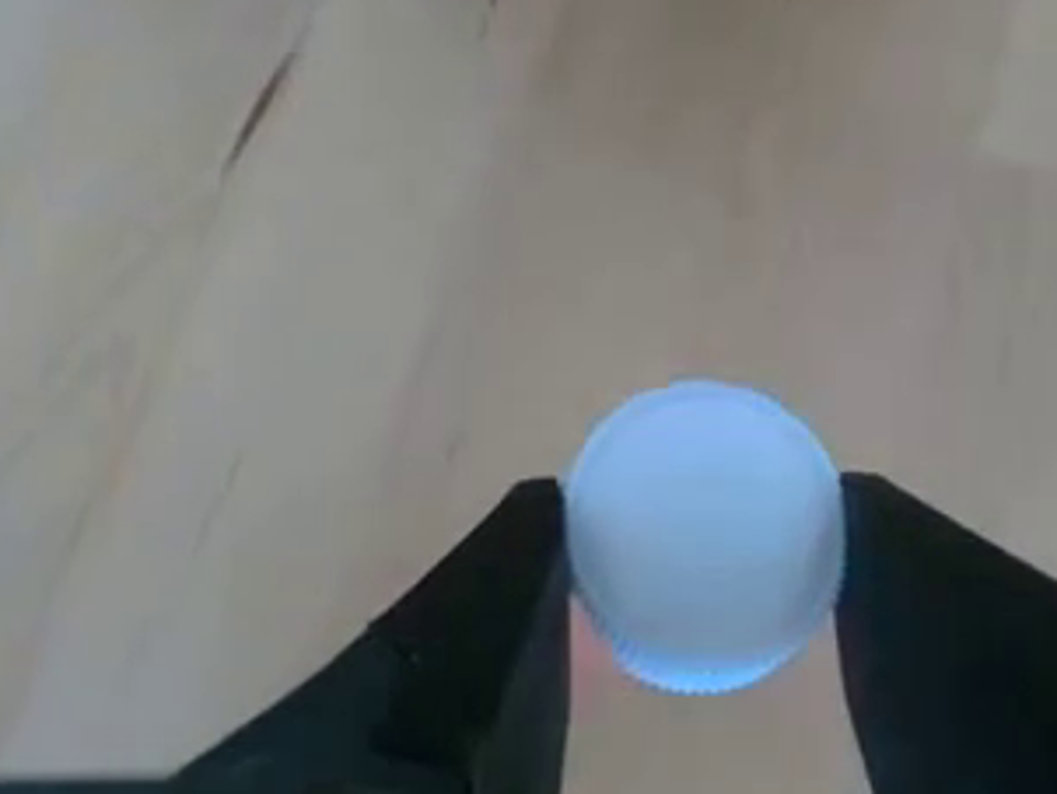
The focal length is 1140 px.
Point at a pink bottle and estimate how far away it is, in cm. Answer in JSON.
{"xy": [701, 547], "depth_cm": 9.4}
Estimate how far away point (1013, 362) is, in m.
0.22
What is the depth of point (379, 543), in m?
0.21
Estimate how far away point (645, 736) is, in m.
0.20
